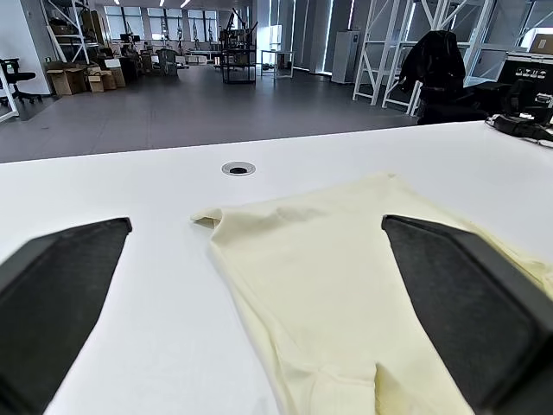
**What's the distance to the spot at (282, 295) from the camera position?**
approx. 22.7 centimeters

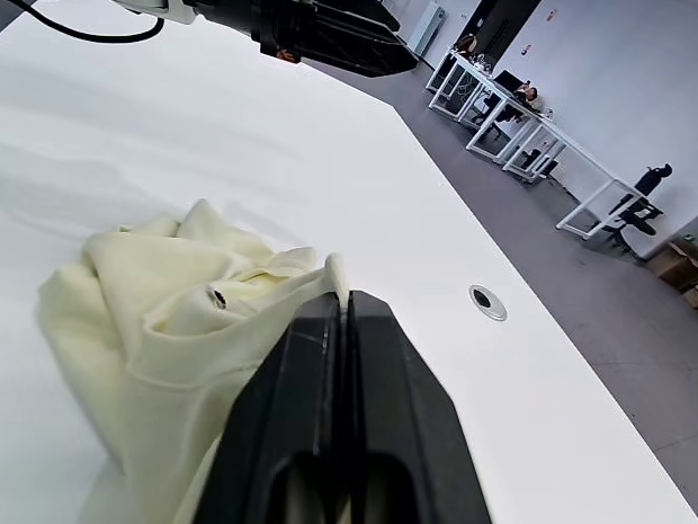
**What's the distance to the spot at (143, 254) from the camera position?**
approx. 23.2 centimeters

